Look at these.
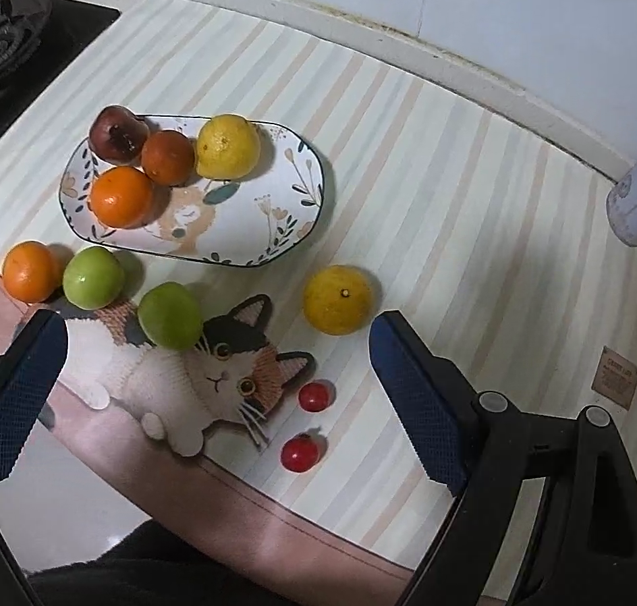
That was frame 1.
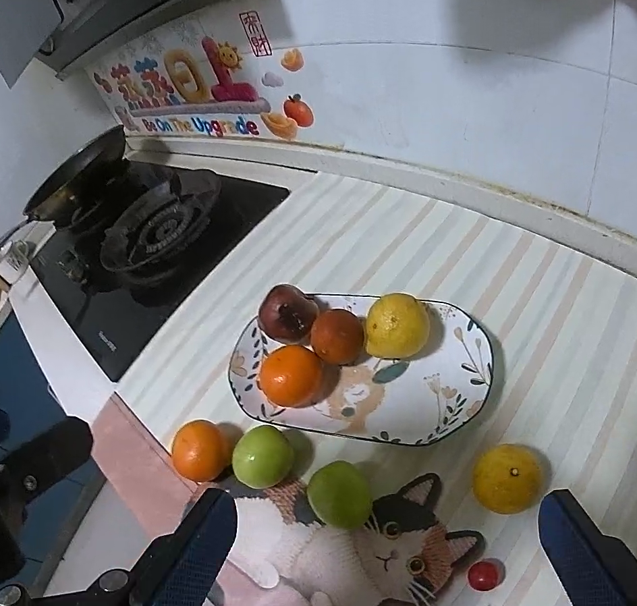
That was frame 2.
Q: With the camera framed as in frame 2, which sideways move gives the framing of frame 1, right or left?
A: right
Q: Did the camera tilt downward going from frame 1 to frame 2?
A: no
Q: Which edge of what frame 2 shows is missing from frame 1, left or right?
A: left
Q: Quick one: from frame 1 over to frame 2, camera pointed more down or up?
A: up
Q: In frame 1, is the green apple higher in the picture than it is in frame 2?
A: yes
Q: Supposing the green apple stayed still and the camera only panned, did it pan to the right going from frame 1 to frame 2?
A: no
